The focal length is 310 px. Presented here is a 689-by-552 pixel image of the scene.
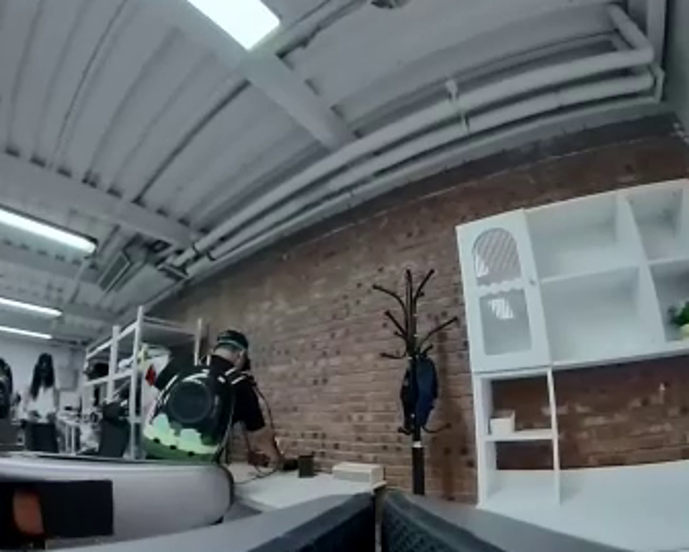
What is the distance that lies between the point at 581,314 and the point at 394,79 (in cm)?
167.8

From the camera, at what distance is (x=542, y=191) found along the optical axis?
1501 millimetres

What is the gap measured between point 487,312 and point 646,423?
2.845 ft

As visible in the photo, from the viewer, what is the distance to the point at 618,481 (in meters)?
0.77

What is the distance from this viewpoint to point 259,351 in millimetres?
2450

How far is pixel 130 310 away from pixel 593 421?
5.65 m

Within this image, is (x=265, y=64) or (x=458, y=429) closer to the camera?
(x=458, y=429)

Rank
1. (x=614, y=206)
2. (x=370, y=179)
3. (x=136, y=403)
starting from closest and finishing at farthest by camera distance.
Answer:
(x=614, y=206) < (x=370, y=179) < (x=136, y=403)

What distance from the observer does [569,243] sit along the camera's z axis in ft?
4.16

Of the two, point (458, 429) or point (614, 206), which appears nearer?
point (614, 206)

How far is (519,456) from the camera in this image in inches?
43.83

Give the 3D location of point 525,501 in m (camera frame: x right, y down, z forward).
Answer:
(0.658, 0.801, 0.823)

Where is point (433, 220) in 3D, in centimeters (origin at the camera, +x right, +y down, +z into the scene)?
(53.4, -34.7, 186.1)

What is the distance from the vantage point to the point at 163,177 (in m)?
2.52

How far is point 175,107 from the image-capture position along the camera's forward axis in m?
1.93

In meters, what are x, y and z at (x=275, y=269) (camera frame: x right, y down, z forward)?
(-0.577, -0.059, 2.635)

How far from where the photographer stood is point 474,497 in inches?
45.52

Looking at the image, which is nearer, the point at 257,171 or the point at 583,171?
the point at 583,171

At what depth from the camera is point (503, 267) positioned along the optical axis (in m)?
1.19

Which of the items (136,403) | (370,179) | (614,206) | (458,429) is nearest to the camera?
(614,206)

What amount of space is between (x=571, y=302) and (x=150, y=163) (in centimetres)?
300.7

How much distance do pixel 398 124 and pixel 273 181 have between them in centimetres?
131.0

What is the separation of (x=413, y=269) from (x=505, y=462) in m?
1.16
